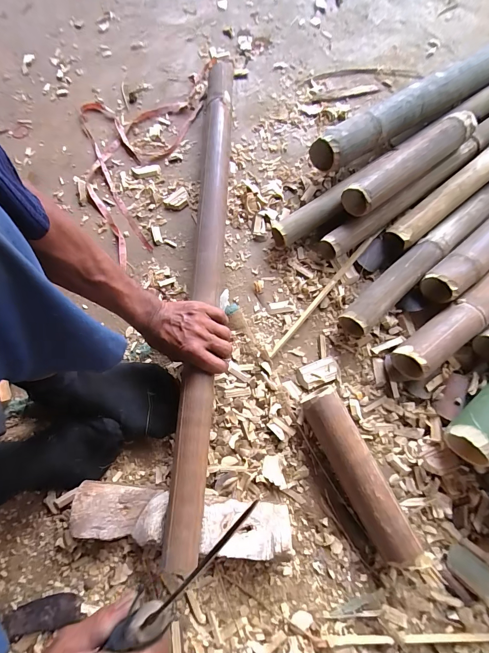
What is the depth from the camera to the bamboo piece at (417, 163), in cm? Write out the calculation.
Opposite edges: (342, 207), (475, 117)
True size parallel to the image plane ≈ 27.5 cm
Size in the image = √((475 − 342)² + (207 − 117)²) = 161 px
Focal length ≈ 320 px
Depth = focal length × true size ÷ size in the image = 320 × 27.5 ÷ 161 = 54.7 cm
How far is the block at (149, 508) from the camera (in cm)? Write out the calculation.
Opposite edges: (71, 508), (292, 535)
True size parallel to the image plane ≈ 32.0 cm
Size in the image = √((292 − 71)² + (535 − 508)²) = 223 px
Depth = focal length × true size ÷ size in the image = 320 × 32.0 ÷ 223 = 45.9 cm
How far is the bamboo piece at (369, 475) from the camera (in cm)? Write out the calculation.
Opposite edges: (314, 394), (409, 566)
True size parallel to the image plane ≈ 28.8 cm
Size in the image = √((409 − 314)² + (566 − 394)²) = 196 px
Depth = focal length × true size ÷ size in the image = 320 × 28.8 ÷ 196 = 47.0 cm
